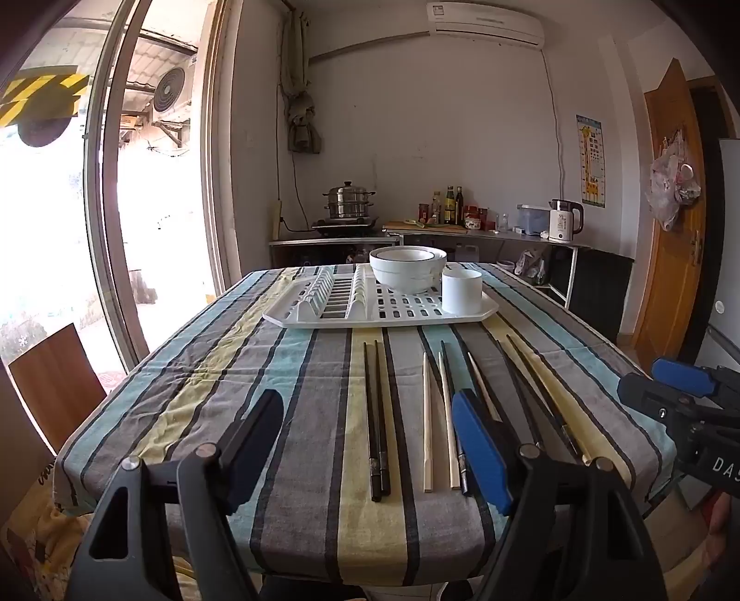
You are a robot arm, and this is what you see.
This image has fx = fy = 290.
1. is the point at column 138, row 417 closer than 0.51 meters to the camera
Yes
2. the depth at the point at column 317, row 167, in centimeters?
173.2 centimeters from the camera.
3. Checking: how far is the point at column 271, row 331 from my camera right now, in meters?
Roughly 0.426 meters.
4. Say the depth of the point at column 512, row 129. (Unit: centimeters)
That's 138.2 centimeters.
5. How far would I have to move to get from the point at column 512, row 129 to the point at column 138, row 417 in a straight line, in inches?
It comes to 85.0 inches.
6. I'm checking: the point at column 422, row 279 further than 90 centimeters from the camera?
No
